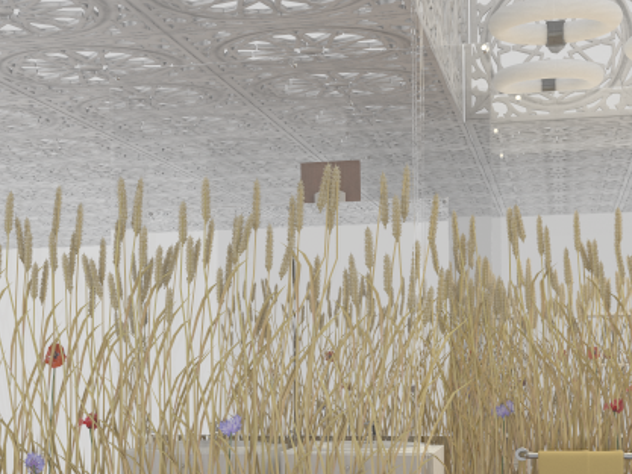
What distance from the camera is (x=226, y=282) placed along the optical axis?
3.81 m

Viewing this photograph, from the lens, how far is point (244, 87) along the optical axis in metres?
3.84

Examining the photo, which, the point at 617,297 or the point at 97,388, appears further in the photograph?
the point at 617,297

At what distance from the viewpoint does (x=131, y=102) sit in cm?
390

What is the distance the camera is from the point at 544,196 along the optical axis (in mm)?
4913

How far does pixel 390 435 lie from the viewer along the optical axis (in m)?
3.69

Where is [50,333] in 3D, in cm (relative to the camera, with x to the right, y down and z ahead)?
(-78, 28, 389)

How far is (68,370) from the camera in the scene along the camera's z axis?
12.7 ft

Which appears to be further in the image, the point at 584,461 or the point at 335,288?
the point at 584,461

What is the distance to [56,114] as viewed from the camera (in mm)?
3938

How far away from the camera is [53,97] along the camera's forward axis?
3.95m

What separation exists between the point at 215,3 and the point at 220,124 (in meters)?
0.34

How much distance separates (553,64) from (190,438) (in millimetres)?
2037

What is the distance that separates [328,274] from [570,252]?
4.64 feet

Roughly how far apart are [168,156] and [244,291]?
1.47 ft

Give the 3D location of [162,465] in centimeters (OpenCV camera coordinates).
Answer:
(-44, 65, 379)

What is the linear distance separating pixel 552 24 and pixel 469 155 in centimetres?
53

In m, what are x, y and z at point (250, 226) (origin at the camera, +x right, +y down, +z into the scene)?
(-0.18, -0.03, 3.81)

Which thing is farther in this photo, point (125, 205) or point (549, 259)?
point (549, 259)

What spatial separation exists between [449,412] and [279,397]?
131cm

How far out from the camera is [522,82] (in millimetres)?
4965
